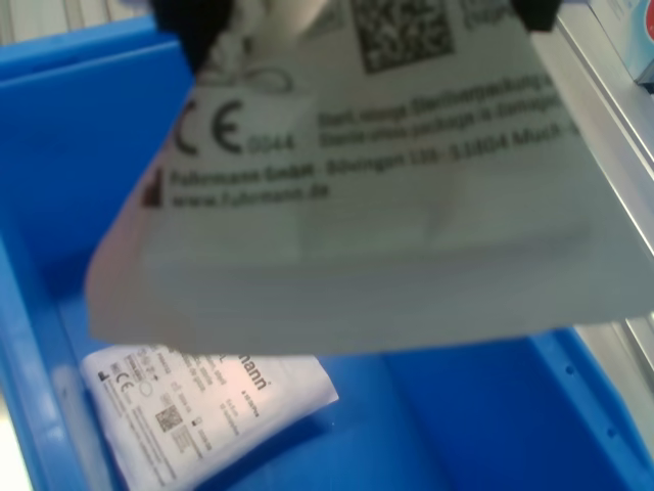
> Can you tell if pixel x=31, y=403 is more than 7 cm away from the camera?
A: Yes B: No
A: Yes
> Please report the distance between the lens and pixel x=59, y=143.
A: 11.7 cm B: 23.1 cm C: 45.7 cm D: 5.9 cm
B: 23.1 cm
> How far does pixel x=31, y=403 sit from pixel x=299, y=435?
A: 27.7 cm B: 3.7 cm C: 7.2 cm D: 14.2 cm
D: 14.2 cm
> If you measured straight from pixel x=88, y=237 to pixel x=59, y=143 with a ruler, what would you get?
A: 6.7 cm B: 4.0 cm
A: 6.7 cm
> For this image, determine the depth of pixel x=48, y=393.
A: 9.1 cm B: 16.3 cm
B: 16.3 cm
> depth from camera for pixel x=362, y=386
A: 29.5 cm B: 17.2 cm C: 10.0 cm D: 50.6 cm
A: 29.5 cm
